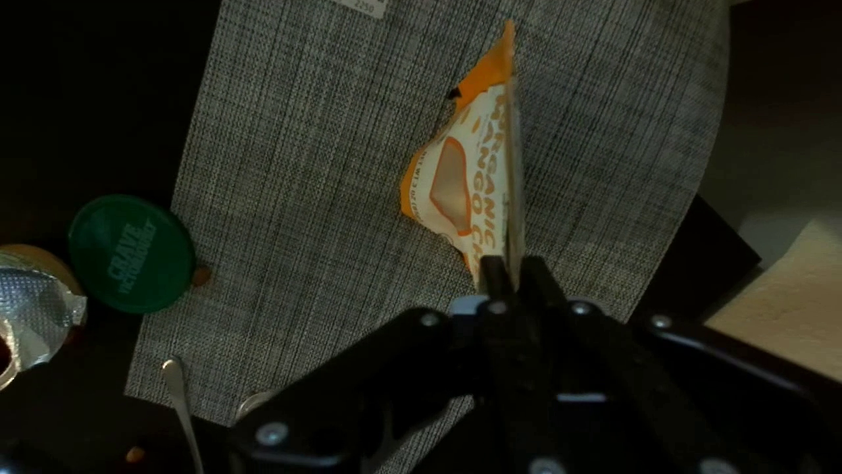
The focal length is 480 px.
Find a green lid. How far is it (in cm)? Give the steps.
Location: (131, 254)
Edges: (69, 229), (191, 280)
Size in pixels = sqrt((191 - 69)**2 + (280 - 229)**2) = 132 px
Actual size ~ 9.0 cm
Distance = focal length * actual size / size in pixels = 480 * 9.0 / 132 = 32.7 cm
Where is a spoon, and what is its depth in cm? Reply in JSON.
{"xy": [183, 411], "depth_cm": 37.8}
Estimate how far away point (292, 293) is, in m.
0.356
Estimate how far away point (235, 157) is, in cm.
32.9
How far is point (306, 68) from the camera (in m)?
0.313
